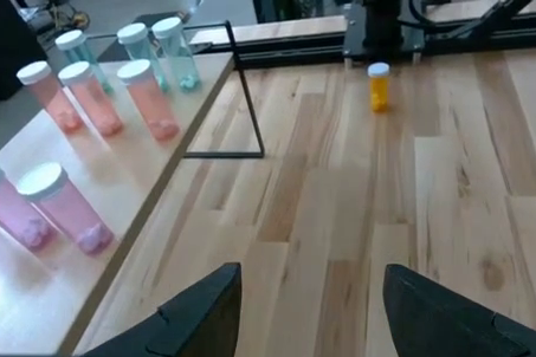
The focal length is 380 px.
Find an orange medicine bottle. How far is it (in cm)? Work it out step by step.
Position in the image: (379, 70)
Edges: (378, 63), (378, 111)
Size in the image = 111 - 63 = 48 px
Real size ≈ 6.3 cm
Distance = focal length * real size / size in the image = 380 * 6.3 / 48 = 49.9 cm
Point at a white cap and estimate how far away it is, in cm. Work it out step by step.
Position in the image: (42, 182)
Edges: (19, 193), (64, 170)
Size in the image = sqrt((64 - 19)^2 + (193 - 170)^2) = 51 px
Real size ≈ 2.6 cm
Distance = focal length * real size / size in the image = 380 * 2.6 / 51 = 19.4 cm
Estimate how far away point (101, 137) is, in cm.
33.9
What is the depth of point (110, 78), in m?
0.411
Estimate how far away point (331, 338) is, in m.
0.334
